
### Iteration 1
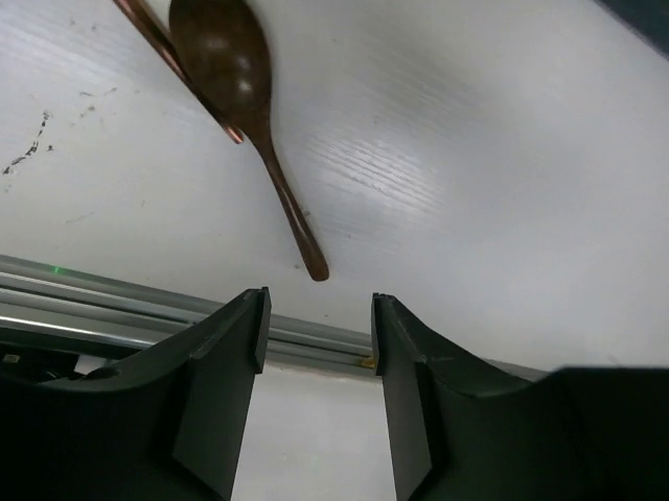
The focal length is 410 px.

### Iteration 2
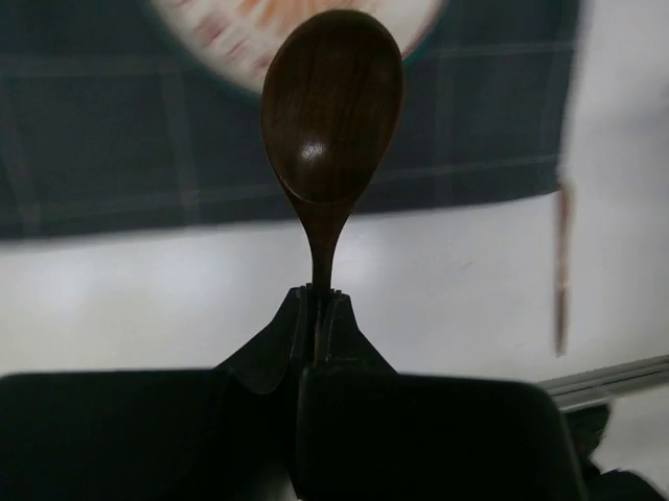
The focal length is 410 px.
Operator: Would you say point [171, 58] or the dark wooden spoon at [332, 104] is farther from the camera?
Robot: point [171, 58]
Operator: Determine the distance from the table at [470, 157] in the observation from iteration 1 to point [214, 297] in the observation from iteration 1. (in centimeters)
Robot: 16.7
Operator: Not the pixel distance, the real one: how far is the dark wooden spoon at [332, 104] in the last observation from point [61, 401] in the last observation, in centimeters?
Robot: 9.5
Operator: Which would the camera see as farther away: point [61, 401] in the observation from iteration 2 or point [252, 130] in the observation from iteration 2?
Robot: point [252, 130] in the observation from iteration 2
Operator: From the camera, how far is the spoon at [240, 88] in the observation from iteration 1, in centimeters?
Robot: 15.6
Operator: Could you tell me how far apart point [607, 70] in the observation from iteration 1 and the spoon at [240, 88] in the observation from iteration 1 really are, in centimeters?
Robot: 16.4
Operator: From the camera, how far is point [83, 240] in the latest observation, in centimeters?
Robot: 27.9
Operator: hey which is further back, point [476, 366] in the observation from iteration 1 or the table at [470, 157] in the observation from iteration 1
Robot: table at [470, 157] in the observation from iteration 1
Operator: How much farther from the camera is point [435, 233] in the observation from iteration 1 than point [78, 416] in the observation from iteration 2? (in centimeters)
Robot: 20.8
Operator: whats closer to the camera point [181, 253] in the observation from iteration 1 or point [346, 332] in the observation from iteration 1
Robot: point [181, 253] in the observation from iteration 1
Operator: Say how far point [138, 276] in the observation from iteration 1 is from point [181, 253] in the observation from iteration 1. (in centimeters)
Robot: 3.1
